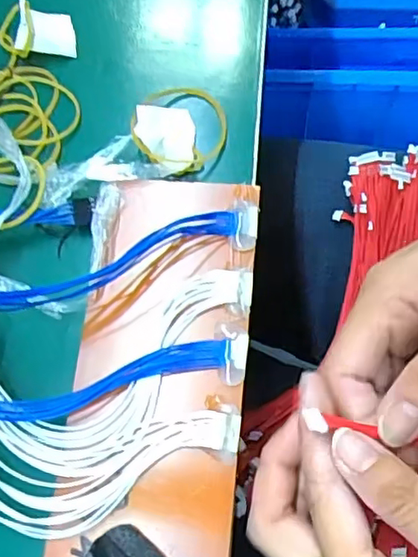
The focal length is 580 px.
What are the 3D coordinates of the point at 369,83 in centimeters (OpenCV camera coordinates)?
(18.0, -21.7, 65.8)

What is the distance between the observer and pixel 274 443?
244 millimetres

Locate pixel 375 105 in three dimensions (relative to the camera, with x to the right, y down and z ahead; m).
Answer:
(0.201, -0.207, 0.708)

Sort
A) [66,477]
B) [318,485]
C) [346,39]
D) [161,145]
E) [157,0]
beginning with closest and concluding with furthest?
[318,485] < [66,477] < [161,145] < [157,0] < [346,39]

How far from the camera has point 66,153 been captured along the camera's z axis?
303 millimetres

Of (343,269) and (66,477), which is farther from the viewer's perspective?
(343,269)

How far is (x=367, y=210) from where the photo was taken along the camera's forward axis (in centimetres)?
37.3

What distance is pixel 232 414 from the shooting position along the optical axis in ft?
0.78

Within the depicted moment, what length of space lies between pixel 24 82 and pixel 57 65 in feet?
0.07

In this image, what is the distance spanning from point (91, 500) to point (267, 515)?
0.233 feet

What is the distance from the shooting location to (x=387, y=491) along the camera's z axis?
196 mm

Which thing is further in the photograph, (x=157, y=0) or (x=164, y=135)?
(x=157, y=0)

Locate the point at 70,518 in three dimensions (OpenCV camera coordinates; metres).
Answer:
(-0.055, 0.095, 0.227)

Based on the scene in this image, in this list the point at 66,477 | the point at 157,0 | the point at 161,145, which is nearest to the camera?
the point at 66,477

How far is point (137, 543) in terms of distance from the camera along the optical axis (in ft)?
0.72

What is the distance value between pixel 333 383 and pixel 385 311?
3.5 cm

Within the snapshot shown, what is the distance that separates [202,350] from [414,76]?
0.52 m

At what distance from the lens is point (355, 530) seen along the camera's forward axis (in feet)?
0.66

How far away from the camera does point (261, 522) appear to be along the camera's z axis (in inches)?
9.05

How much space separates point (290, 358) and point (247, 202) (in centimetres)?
23.1

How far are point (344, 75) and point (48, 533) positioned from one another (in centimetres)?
57.7

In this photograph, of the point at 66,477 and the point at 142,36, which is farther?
the point at 142,36

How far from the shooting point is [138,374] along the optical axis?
0.24 metres
